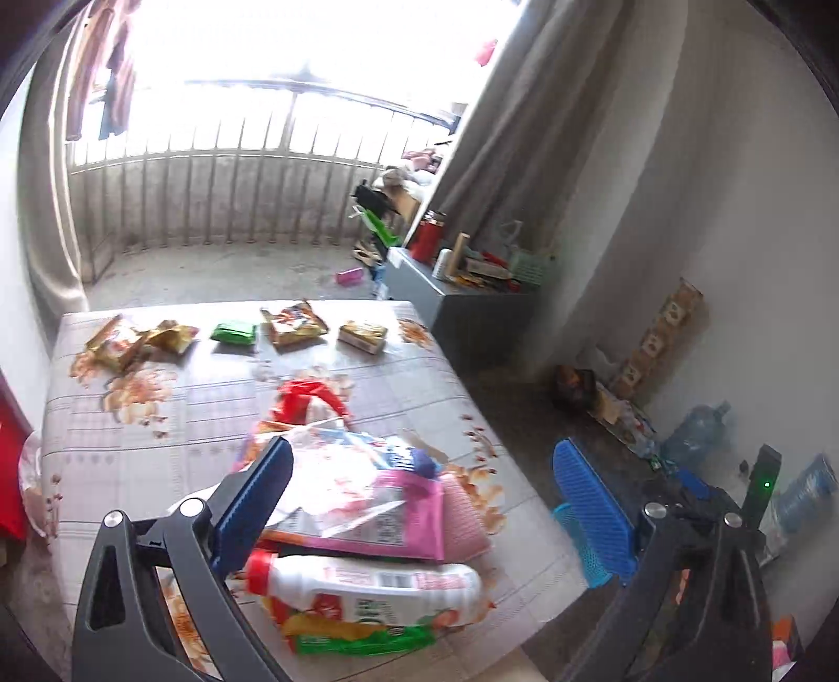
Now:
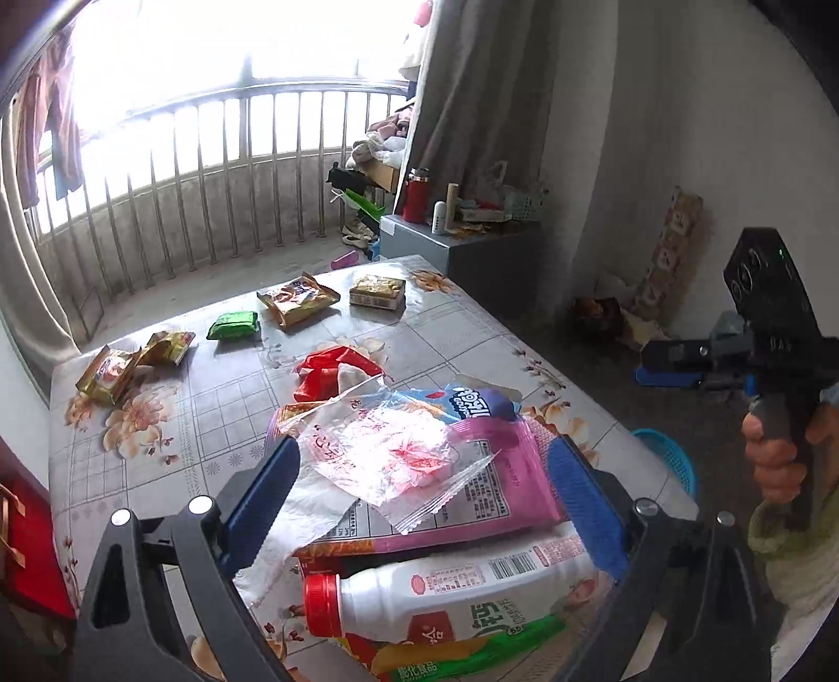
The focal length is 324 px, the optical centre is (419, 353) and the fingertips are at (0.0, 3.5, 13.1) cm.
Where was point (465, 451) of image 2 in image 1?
[384, 493]
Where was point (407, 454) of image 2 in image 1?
[342, 484]
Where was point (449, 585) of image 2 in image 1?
[347, 579]
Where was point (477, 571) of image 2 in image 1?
[369, 576]
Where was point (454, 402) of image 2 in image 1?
[389, 453]
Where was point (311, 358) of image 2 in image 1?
[291, 385]
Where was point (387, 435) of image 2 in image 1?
[332, 466]
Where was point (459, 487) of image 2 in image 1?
[371, 517]
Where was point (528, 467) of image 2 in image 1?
[430, 516]
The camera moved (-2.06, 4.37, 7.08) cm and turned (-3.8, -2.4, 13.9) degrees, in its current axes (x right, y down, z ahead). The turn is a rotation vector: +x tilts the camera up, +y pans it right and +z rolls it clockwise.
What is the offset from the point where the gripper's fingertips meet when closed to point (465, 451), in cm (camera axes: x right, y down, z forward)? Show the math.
In image 1: (384, 493)
Lens distortion: small
With the camera's turn undone = (384, 493) rotated by (3.8, 2.4, -13.9) degrees = (429, 471)
Disparity in x = 429 - 465 = -36 px
Pixels from centre = 429 - 419 = 10 px
Depth = (focal length * move right - pixels from centre * move ahead) / disparity = (324 * (-2.06) - 10 * 7.08) / (-36) = (-667.44 - 70.8) / (-36) = -738.24 / (-36) = 20.5 cm
Right of the camera ≈ 3.0 cm
Down from the camera ≈ 6.4 cm
From the fingertips = (right, down, depth) - fingertips = (3.0, 6.4, 20.5) - (0.0, 3.5, 13.1) = (3.0, 2.9, 7.4) cm
Between the fingers? no
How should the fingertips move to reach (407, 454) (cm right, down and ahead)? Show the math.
In image 1: (342, 484)
Lens distortion: too large to triangulate
Estimated depth ≈ 20.1 cm
Right of the camera ≈ -0.8 cm
Down from the camera ≈ 6.5 cm
From the fingertips = (right, down, depth) - fingertips = (-0.8, 6.5, 20.1) - (0.0, 3.5, 13.1) = (-0.8, 3.0, 7.0) cm
Between the fingers? no
